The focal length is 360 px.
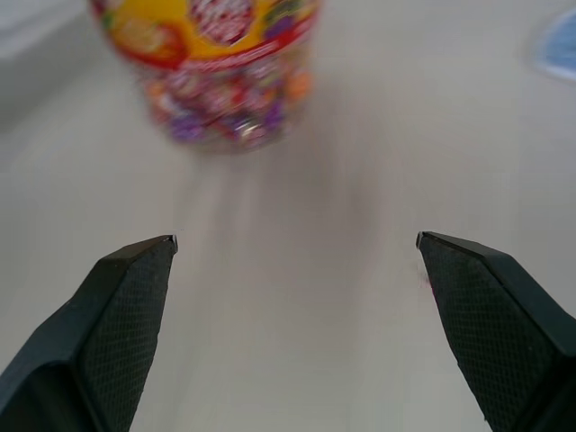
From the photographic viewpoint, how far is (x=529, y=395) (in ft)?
0.20

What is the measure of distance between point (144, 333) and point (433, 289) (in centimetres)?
7.4

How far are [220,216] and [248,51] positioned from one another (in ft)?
0.32

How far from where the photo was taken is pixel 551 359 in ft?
0.18

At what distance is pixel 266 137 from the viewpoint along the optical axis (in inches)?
9.84

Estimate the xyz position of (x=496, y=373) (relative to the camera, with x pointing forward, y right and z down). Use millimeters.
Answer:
(68, 42, 31)

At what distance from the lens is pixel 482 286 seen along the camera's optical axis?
72 millimetres

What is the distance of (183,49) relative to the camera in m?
0.19

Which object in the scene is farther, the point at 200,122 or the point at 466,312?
the point at 200,122

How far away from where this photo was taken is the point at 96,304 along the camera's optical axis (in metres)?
0.06

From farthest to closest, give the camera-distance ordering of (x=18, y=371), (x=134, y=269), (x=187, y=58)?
1. (x=187, y=58)
2. (x=134, y=269)
3. (x=18, y=371)

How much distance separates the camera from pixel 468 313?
0.08 meters

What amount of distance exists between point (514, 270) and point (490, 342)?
15 mm

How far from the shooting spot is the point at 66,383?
2.21 inches

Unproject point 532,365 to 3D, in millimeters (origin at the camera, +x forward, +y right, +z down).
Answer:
(60, 43, 26)

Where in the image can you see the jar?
[207,72]

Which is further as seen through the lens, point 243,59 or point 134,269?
point 243,59
